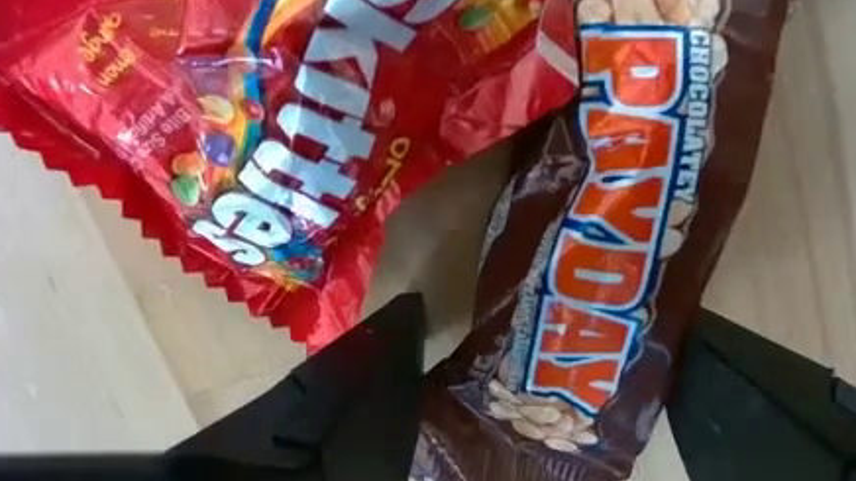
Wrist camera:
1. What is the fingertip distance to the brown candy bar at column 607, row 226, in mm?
33 mm
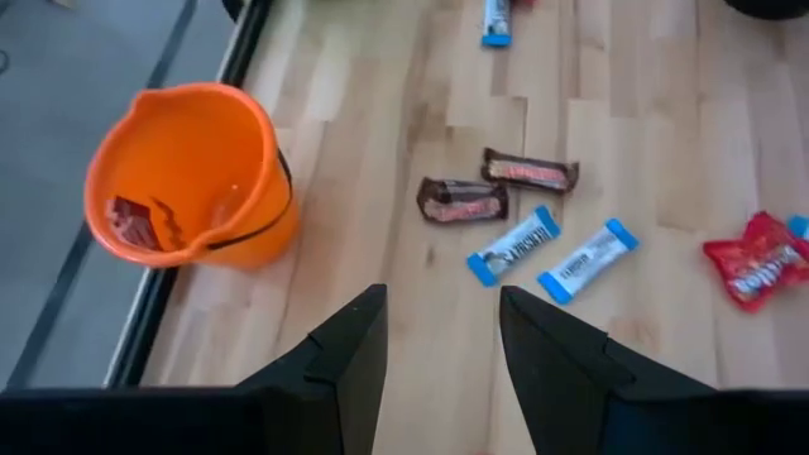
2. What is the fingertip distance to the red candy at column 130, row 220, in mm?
361 mm
